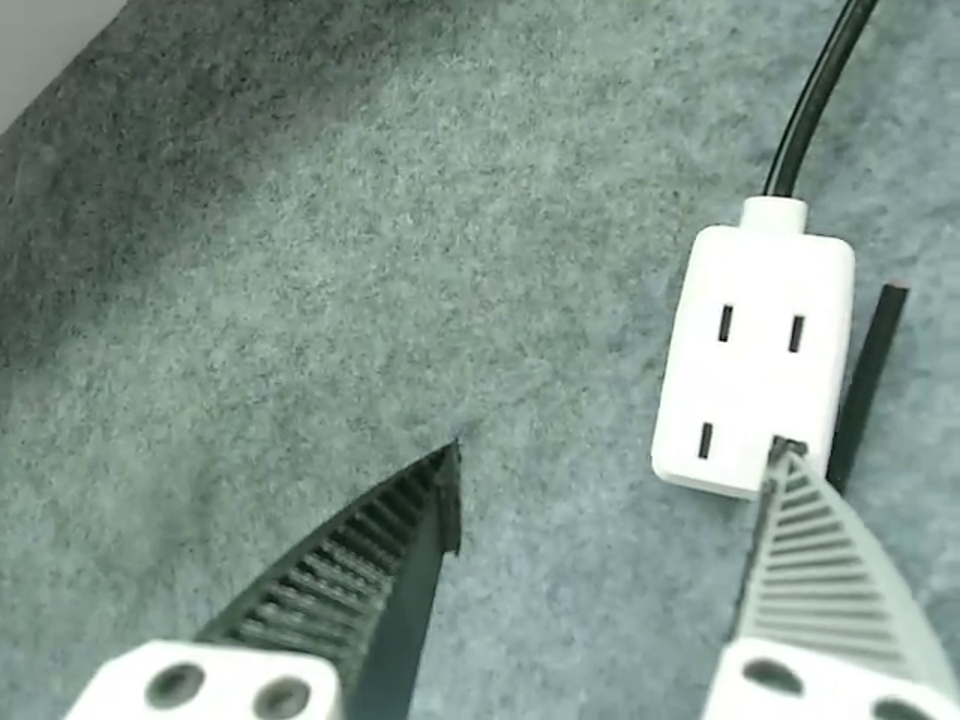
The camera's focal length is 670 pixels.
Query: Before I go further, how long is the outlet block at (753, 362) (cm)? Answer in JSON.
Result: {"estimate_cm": 5.9}
